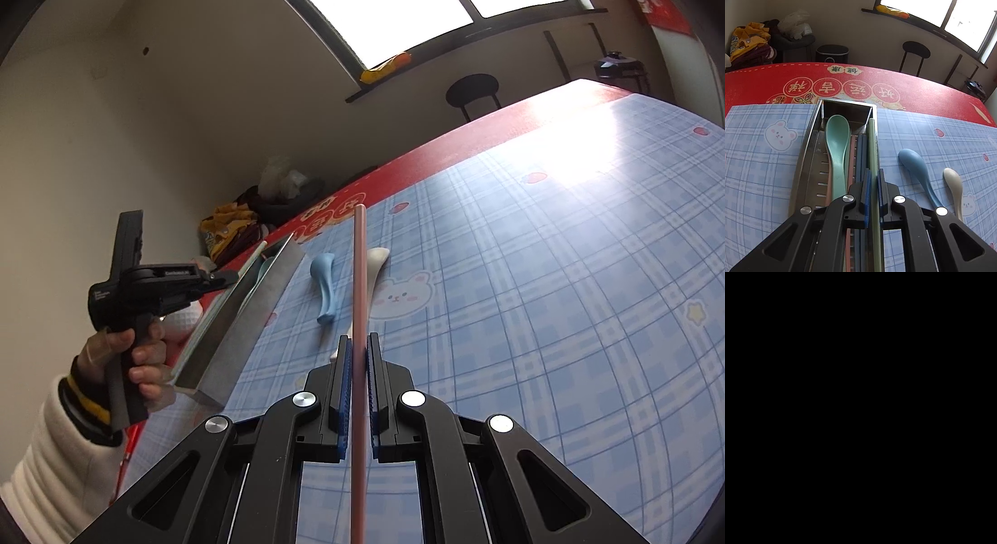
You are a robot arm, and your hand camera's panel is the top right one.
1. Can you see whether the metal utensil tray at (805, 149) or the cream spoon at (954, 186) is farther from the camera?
the cream spoon
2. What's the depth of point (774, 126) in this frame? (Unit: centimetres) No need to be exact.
approx. 21 centimetres
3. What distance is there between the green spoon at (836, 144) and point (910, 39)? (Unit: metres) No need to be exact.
approx. 1.15 metres
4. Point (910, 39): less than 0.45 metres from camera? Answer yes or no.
no
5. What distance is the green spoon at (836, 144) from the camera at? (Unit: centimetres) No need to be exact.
approx. 19 centimetres
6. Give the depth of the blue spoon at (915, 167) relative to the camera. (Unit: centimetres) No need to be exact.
approx. 19 centimetres
